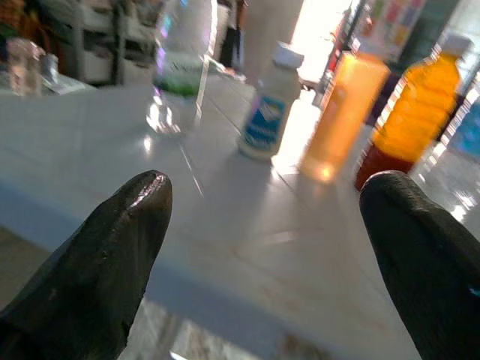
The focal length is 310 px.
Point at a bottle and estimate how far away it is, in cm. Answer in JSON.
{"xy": [422, 100], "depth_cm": 33.5}
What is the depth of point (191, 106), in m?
0.372
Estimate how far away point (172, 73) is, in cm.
35.5
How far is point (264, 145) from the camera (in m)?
0.384
